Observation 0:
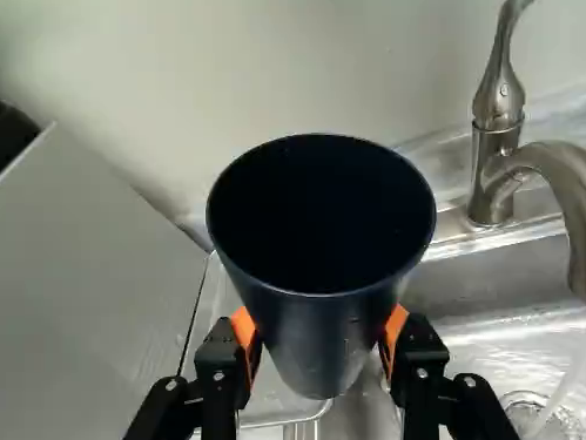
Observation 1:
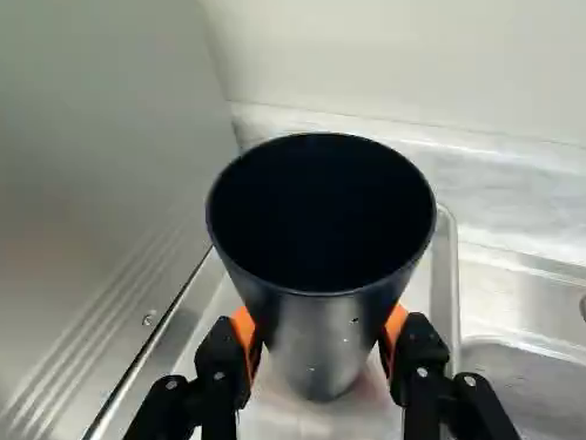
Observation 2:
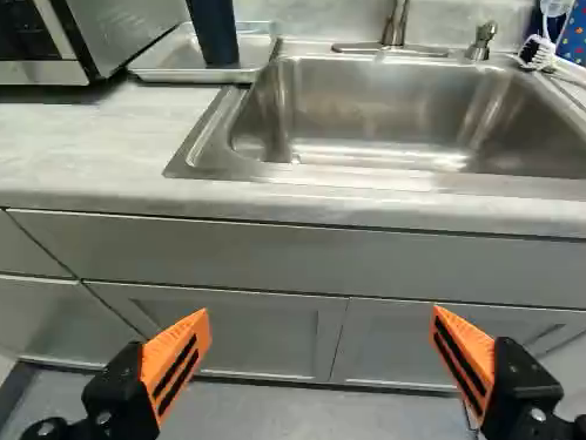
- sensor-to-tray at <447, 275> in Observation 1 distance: 24 cm
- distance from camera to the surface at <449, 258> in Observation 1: 25 cm
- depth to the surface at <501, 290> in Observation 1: 25 cm
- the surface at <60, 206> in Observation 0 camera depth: 34 cm
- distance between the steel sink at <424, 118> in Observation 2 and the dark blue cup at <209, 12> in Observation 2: 49 cm
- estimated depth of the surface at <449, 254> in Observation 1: 26 cm
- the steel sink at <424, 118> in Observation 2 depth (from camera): 68 cm
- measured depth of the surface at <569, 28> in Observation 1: 19 cm
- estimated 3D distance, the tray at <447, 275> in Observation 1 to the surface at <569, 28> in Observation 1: 20 cm
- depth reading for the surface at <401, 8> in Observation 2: 58 cm
